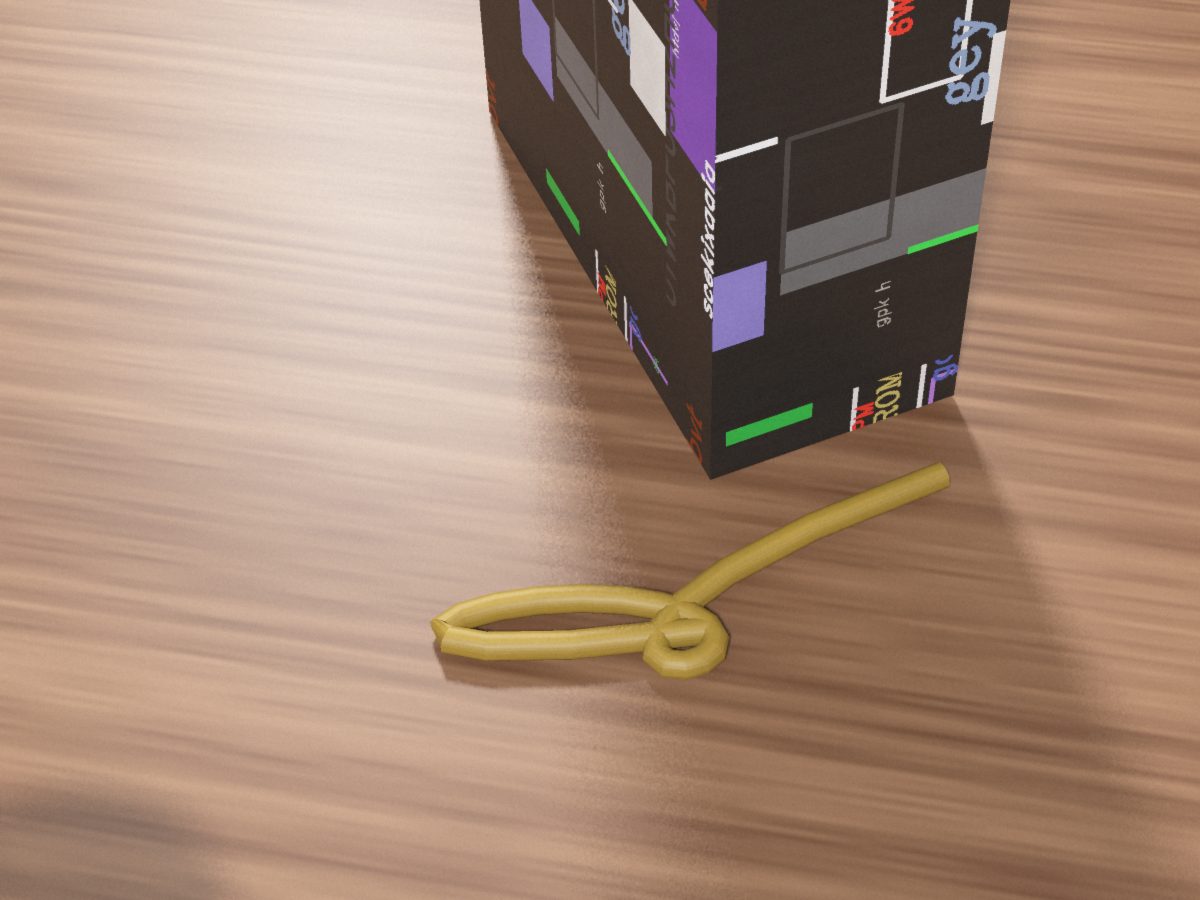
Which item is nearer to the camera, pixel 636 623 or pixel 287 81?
pixel 636 623

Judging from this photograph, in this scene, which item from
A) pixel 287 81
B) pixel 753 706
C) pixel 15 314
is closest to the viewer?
pixel 753 706

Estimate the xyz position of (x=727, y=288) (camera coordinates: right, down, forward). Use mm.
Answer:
(27, -34, 449)

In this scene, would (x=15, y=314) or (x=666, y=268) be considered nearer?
(x=666, y=268)

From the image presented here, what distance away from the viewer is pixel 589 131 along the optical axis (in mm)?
496

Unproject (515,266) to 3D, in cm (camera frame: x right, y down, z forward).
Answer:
(-2.1, -4.6, 54.3)

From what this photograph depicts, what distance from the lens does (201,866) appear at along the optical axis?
0.433 meters

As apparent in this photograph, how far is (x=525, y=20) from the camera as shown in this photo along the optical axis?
517 millimetres

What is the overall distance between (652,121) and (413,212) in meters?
0.123

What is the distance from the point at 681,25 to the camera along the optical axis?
41.4 centimetres

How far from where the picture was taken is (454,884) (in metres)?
0.429

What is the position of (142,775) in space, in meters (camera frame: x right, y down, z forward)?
(-0.095, 0.068, 0.448)

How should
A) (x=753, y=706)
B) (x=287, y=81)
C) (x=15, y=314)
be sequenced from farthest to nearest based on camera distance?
(x=287, y=81), (x=15, y=314), (x=753, y=706)

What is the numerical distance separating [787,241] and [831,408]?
0.060 metres

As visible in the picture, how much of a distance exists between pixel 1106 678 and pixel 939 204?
0.107 meters

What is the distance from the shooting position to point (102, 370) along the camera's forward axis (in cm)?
52.4

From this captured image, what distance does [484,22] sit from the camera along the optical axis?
0.555 metres

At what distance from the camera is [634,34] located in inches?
17.41

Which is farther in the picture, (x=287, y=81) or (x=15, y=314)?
(x=287, y=81)

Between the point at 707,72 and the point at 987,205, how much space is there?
6.49 inches

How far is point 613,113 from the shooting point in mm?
474

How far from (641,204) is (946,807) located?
146 mm
